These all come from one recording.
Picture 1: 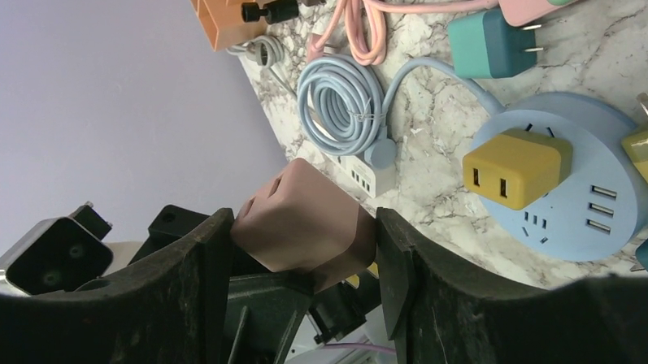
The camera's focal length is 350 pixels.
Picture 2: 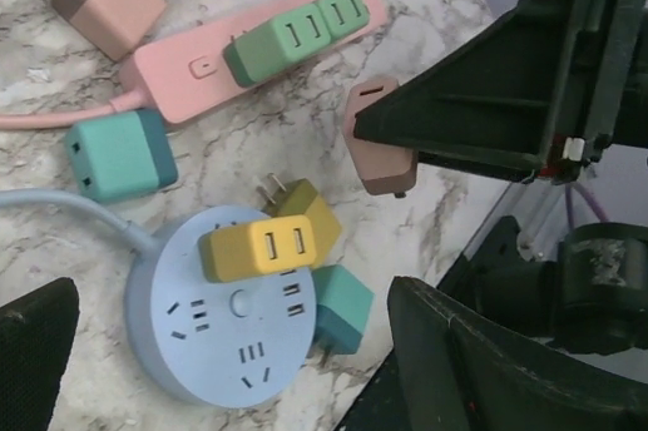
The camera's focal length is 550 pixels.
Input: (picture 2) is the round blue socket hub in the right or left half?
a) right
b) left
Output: b
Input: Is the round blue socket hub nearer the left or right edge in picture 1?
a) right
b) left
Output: a
